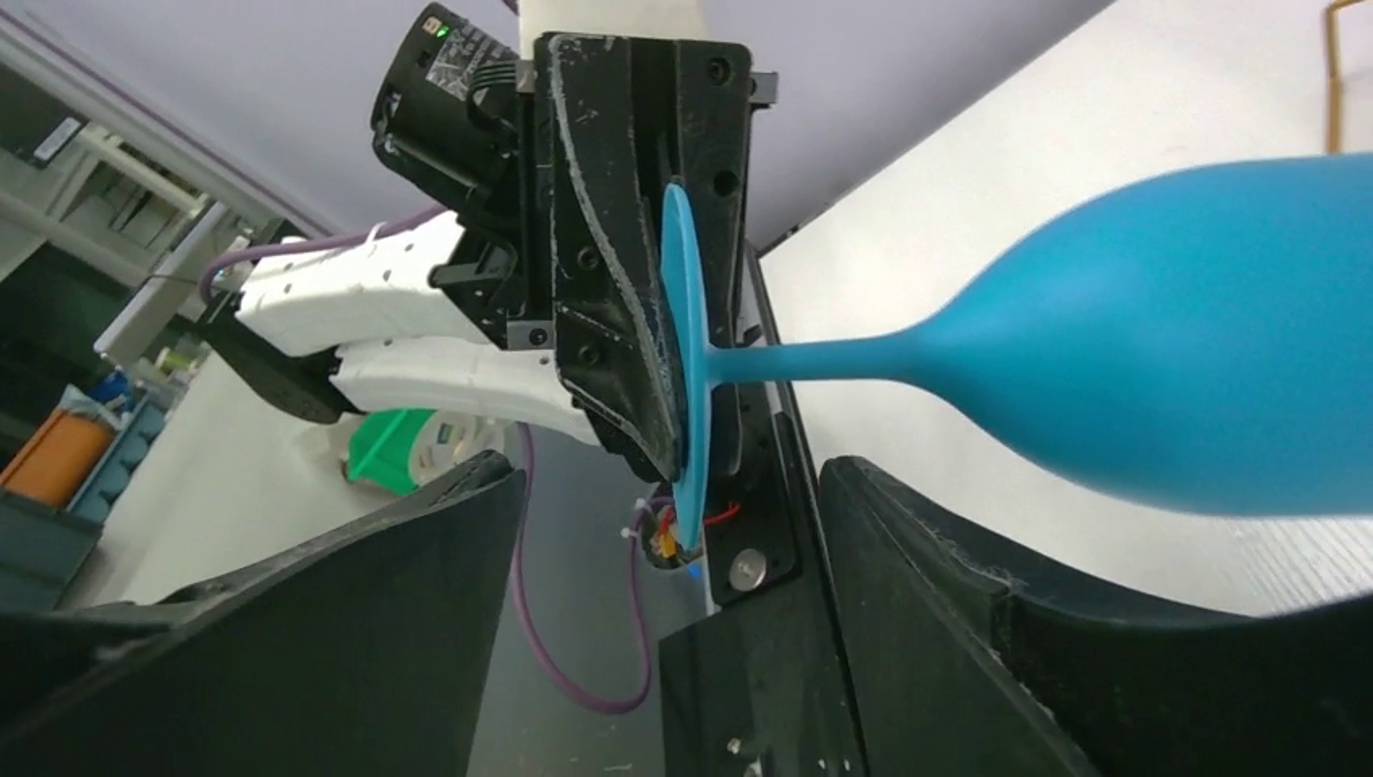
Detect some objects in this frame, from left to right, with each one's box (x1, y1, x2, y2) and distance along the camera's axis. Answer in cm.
orange bin: [0, 410, 115, 508], 193.6 cm
gold metal wire frame: [1323, 0, 1365, 154], 37.3 cm

